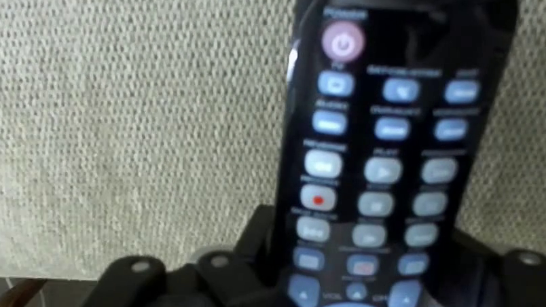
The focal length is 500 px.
Which has the lower depth value, the spot at (310, 72) or the spot at (104, 66)? Answer in a sentence.
Between the spot at (310, 72) and the spot at (104, 66), the one that comes first in depth is the spot at (310, 72).
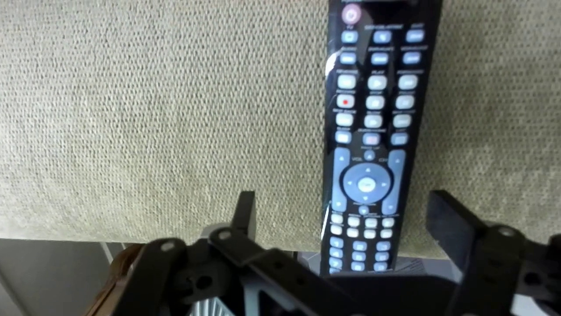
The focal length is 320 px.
Which has the lower depth value, the spot at (172, 189) or the spot at (29, 238)? Answer in a sentence.
Between the spot at (172, 189) and the spot at (29, 238), the one that comes first in depth is the spot at (172, 189).
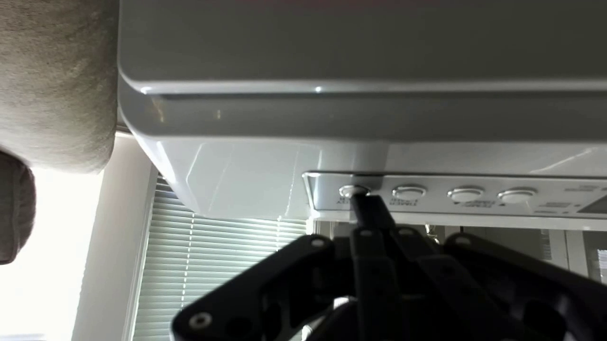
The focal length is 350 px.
Which has the lower depth value, the spot at (113, 205) or the spot at (170, 70)? Answer in a sentence.
Between the spot at (113, 205) and the spot at (170, 70), the one that comes first in depth is the spot at (170, 70).
